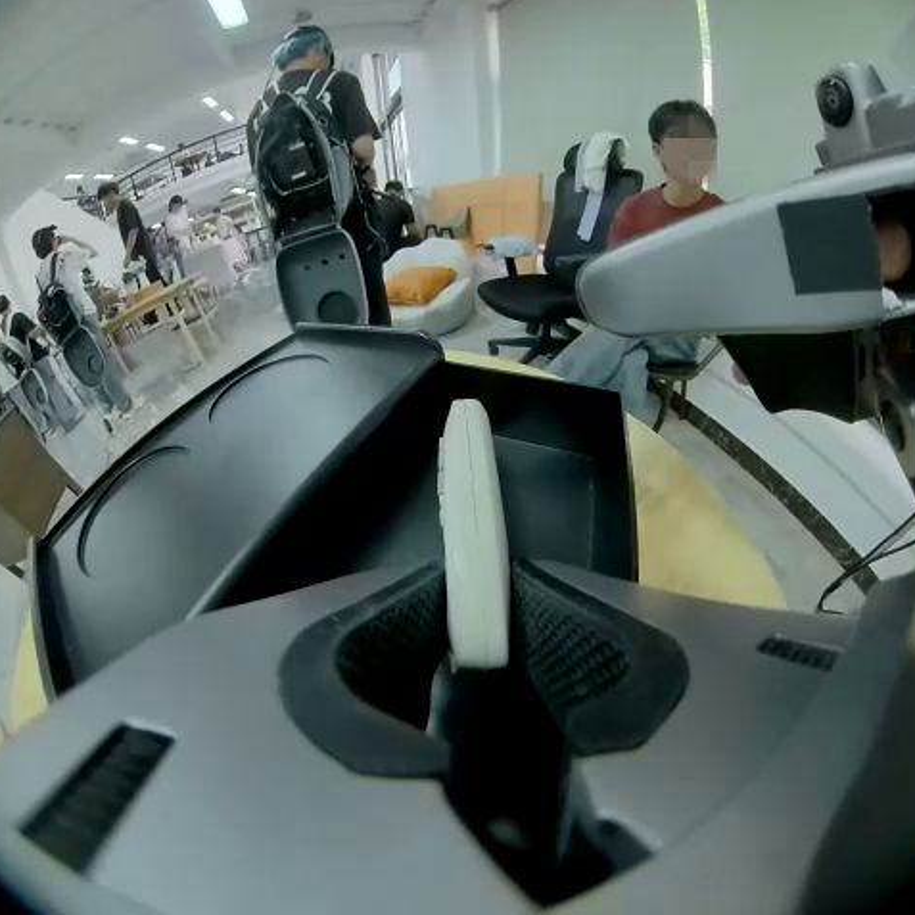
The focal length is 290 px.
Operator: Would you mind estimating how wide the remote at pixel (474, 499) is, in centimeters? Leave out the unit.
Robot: 2.0
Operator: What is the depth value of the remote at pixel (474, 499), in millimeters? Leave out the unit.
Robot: 96
